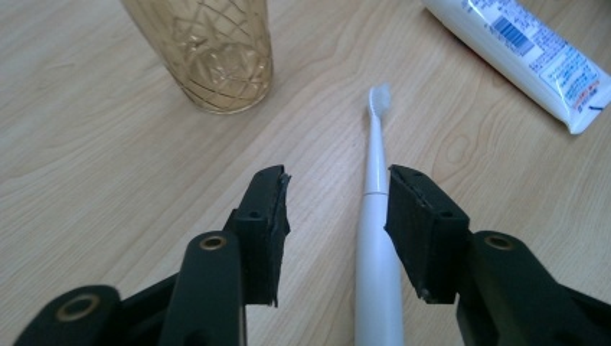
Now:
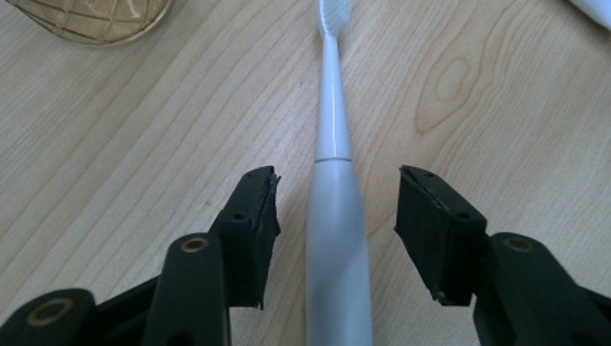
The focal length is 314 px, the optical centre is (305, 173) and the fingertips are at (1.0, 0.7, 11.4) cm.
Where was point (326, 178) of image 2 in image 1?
[370, 207]
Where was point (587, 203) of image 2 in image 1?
[559, 240]
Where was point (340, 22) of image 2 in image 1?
[383, 108]
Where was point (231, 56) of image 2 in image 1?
[306, 125]
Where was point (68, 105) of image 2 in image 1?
[196, 148]
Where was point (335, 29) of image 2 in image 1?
[378, 112]
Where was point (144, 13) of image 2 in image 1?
[255, 95]
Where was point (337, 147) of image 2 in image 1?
[380, 184]
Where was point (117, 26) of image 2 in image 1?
[238, 102]
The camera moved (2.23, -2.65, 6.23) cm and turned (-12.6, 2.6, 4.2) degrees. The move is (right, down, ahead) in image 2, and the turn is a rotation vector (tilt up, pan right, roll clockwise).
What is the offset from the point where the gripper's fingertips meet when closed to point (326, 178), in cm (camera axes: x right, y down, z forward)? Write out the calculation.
Same point in image 1: (370, 207)
Lens distortion: small
With the camera's turn undone = (370, 207) rotated by (12.6, -2.6, -4.2) degrees = (355, 133)
Parallax in y = 133 - 178 = -45 px
Pixels from centre = 133 - 173 = -40 px
Depth = (focal length * move down - pixels from centre * move ahead) / parallax = (314 * (-2.65) - (-40) * 6.23) / (-45) = (-832.1 - (-249.2)) / (-45) = -582.9 / (-45) = 13.0 cm
Right of the camera = (x - centre x) * depth / focal length = (326 - 305) * 13.0 / 314 = 0.9 cm
Down from the camera = (y - centre y) * depth / focal length = (178 - 173) * 13.0 / 314 = 0.2 cm
Offset = (right, down, depth) - fingertips = (0.9, 0.2, 13.0) - (1.0, 0.7, 11.4) = (-0.1, -0.5, 1.6) cm
Between the fingers? no
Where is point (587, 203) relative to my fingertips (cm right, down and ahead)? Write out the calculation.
Same point in image 1: (559, 240)
Lens distortion: small
With the camera's turn undone = (559, 240) rotated by (12.6, -2.6, -4.2) degrees = (534, 152)
Parallax in x = 534 - 587 = -53 px
Pixels from centre = 534 - 305 = 229 px
Depth = (focal length * move right - pixels from centre * move ahead) / parallax = (314 * 2.23 - 229 * 6.23) / (-53) = (700.22 - 1426.67) / (-53) = -726.45 / (-53) = 13.7 cm
Right of the camera = (x - centre x) * depth / focal length = (587 - 305) * 13.7 / 314 = 12.3 cm
Down from the camera = (y - centre y) * depth / focal length = (203 - 173) * 13.7 / 314 = 1.3 cm
Offset = (right, down, depth) - fingertips = (12.3, 1.3, 13.7) - (1.0, 0.7, 11.4) = (11.3, 0.6, 2.3) cm
Between the fingers? no
